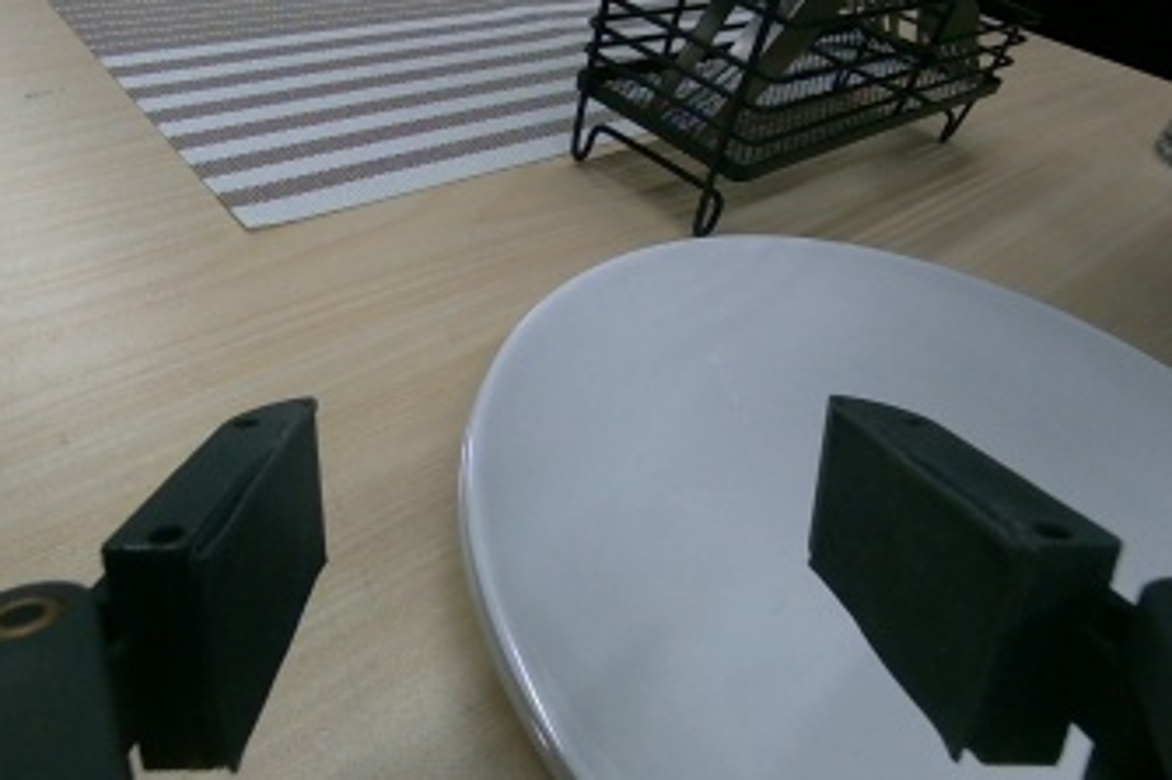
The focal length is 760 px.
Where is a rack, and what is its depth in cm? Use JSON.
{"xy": [764, 71], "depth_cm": 24.2}
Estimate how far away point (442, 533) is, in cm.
16.6
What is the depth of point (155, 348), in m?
0.196
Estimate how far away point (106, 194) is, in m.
0.243
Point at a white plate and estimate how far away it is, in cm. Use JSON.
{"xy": [708, 694], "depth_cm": 14.3}
